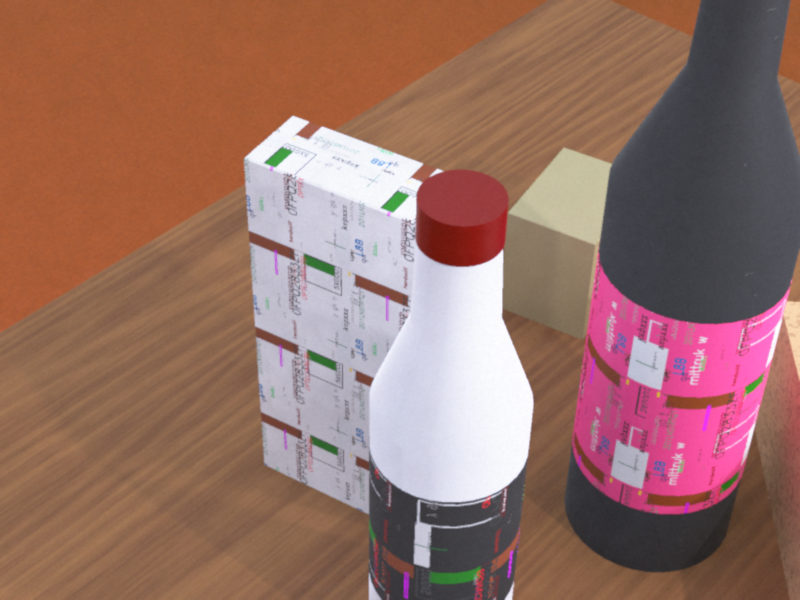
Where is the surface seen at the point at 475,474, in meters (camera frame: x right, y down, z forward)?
(0.027, 0.062, 0.525)

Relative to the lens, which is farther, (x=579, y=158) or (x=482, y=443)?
(x=579, y=158)

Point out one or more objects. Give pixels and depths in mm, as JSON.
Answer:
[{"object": "bottle", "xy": [450, 411], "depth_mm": 511}]

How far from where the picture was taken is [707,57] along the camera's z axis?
51.0 centimetres

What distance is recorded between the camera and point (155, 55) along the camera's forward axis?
8.509ft

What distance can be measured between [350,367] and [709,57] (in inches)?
7.98

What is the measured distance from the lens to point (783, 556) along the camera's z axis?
659 millimetres

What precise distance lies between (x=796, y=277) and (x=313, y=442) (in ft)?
0.989

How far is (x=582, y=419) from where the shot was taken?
2.074 ft

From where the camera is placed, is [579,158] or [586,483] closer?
[586,483]

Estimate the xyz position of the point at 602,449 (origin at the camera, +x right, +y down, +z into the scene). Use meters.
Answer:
(0.085, 0.063, 0.623)

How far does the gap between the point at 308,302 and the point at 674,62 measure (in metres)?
0.445

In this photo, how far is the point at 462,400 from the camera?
1.673 feet

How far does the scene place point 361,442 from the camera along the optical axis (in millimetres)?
647

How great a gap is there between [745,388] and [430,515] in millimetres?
142

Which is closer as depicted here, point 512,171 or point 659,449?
point 659,449

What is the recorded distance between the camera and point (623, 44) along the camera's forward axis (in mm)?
981

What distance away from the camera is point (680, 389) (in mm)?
579
